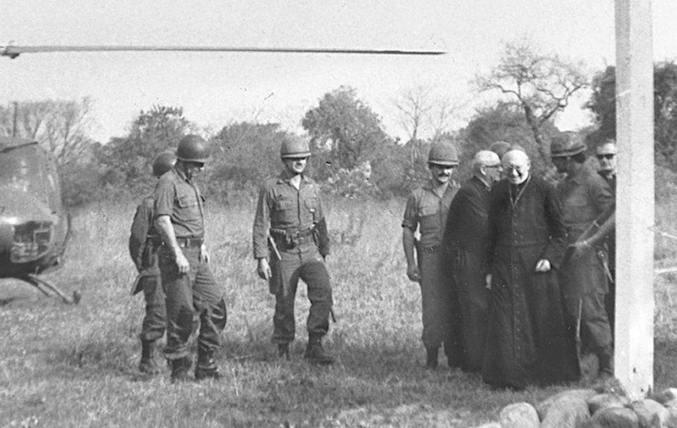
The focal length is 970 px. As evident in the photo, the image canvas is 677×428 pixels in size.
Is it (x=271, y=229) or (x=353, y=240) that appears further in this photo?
(x=353, y=240)

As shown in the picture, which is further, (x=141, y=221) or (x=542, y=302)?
(x=141, y=221)

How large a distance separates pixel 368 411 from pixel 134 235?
3.30m

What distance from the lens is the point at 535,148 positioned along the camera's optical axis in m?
10.5

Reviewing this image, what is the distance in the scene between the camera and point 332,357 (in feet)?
27.4

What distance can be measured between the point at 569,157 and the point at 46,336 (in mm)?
5516

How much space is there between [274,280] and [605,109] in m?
4.32

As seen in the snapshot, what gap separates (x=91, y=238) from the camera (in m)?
14.7

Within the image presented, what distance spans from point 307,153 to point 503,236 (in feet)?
6.89

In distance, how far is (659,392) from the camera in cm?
625

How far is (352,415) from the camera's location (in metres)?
6.28

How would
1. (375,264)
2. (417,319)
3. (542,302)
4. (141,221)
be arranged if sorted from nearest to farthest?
(542,302)
(141,221)
(417,319)
(375,264)

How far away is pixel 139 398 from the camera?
693cm

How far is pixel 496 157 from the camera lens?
827 centimetres

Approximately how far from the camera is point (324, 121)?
1497 cm

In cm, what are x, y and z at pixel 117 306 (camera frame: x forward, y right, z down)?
(1203, -276, 115)

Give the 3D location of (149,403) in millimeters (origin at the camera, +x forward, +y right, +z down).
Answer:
(6727, -1312, 1322)

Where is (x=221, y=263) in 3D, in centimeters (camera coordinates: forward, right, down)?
(1434, -173, 74)

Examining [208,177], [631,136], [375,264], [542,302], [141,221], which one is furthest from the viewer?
[208,177]

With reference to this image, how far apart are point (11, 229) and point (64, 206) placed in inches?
68.6

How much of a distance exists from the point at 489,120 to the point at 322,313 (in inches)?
166

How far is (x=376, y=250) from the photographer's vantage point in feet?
50.8

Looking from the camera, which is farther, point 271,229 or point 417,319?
point 417,319
